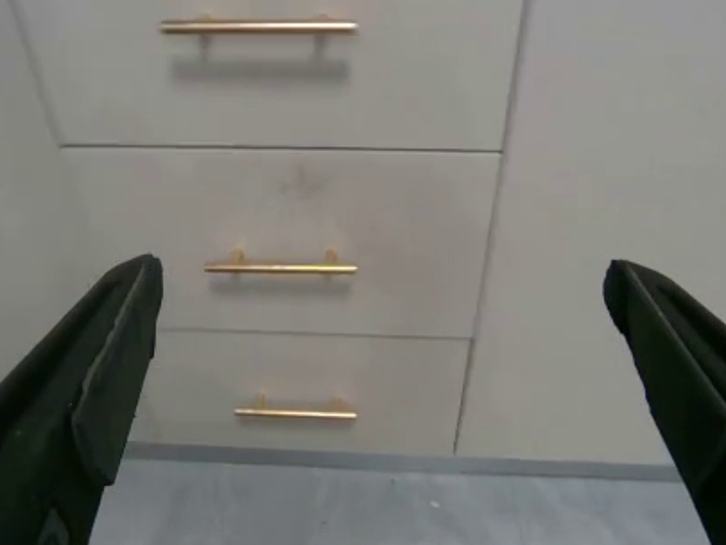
> Is the spot at pixel x=183, y=486 nearer to the point the photo was taken from than the spot at pixel x=563, y=106?
[1] Yes [2] No
[2] No
> whether the spot at pixel x=267, y=493 is farther from the viewer than the drawer fronts near x=285, y=219
[1] No [2] Yes
[2] Yes
> From this vantage point, how far off is the spot at pixel x=665, y=190?
[1] 479 millimeters [2] 340 millimeters
[1] 479 millimeters
> Please estimate how far the spot at pixel x=678, y=140 lies from the drawer fronts near x=285, y=219.
[1] 318 millimeters [2] 168 millimeters
[1] 318 millimeters
> how far apart the spot at pixel x=563, y=106 and the spot at pixel x=449, y=164
[1] 94 millimeters [2] 188 millimeters [3] 47 millimeters
[1] 94 millimeters
> Based on this photo, what's the distance between the spot at pixel x=665, y=190 and the spot at pixel x=165, y=151?
[1] 1415 millimeters [2] 407 millimeters [3] 2637 millimeters [4] 759 millimeters
[2] 407 millimeters
> Depth to the spot at pixel x=165, y=151, please.
[1] 246 millimeters [2] 126 millimeters [3] 480 millimeters
[3] 480 millimeters
> how far away is the spot at pixel x=678, y=140 from the camera in this shot
[1] 2196 millimeters [2] 4825 millimeters [3] 455 millimeters [4] 999 millimeters
[3] 455 millimeters
